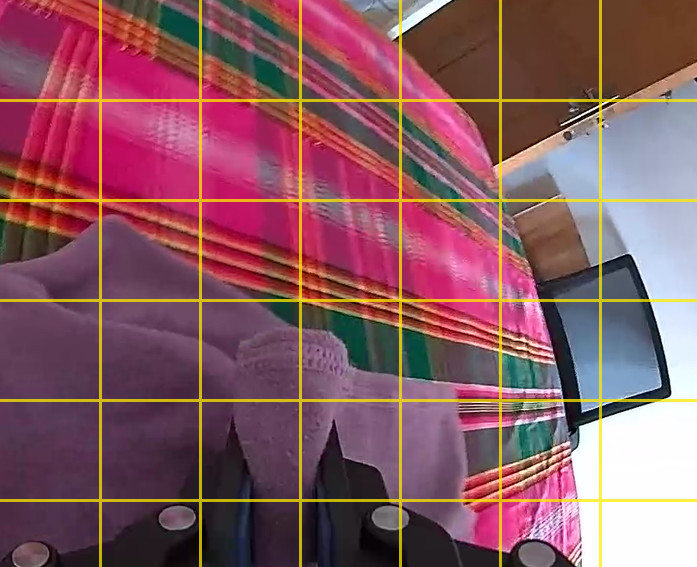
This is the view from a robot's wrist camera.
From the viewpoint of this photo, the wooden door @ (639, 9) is 104 cm away.
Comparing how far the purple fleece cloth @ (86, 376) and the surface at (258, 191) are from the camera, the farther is the surface at (258, 191).
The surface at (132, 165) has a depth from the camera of 20 cm.
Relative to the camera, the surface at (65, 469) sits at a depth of 12 cm.
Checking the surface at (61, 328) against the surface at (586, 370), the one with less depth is the surface at (61, 328).
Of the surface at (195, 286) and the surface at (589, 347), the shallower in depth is the surface at (195, 286).
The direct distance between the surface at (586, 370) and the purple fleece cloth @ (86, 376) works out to 139 cm.
